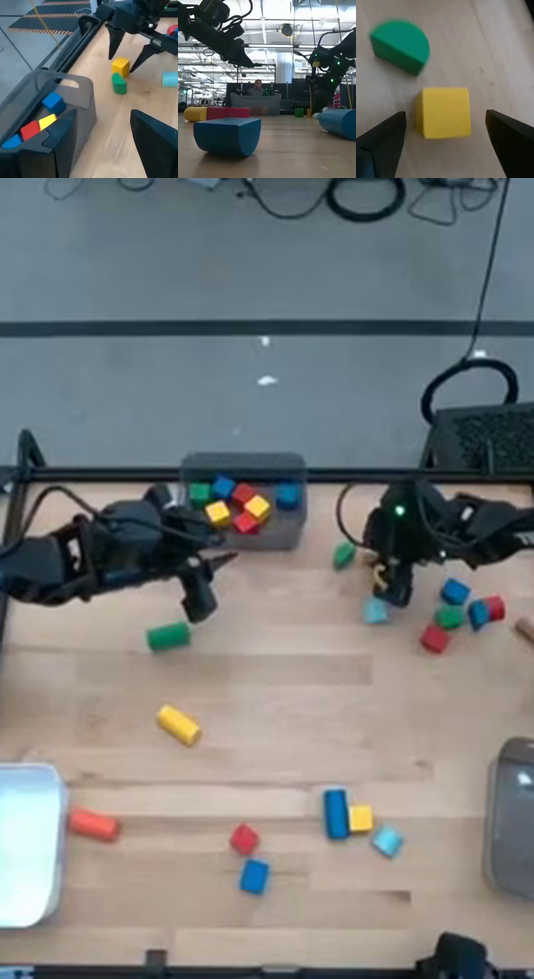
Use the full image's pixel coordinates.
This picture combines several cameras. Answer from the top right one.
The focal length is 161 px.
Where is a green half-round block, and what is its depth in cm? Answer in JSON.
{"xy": [401, 45], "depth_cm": 9.6}
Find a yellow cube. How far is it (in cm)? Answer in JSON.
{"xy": [445, 111], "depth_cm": 9.6}
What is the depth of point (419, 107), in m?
0.106
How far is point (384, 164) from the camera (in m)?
0.070
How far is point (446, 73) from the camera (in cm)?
13.3
